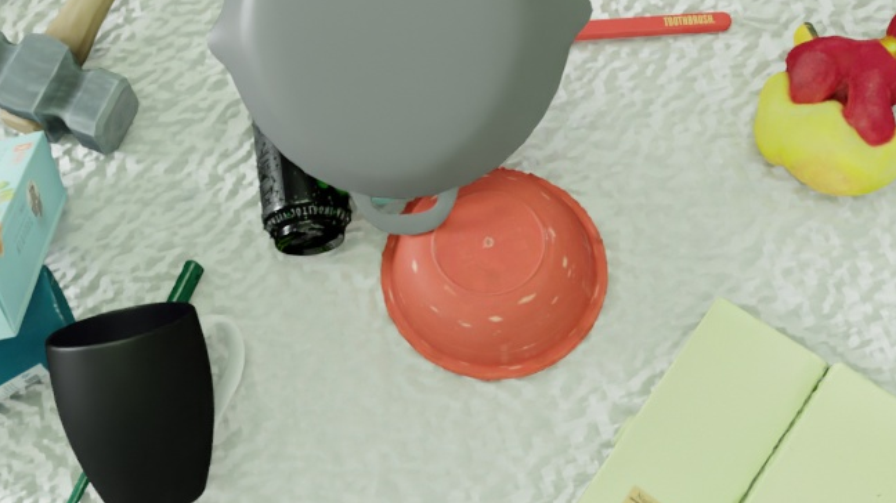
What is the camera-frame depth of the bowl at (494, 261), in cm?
71.4
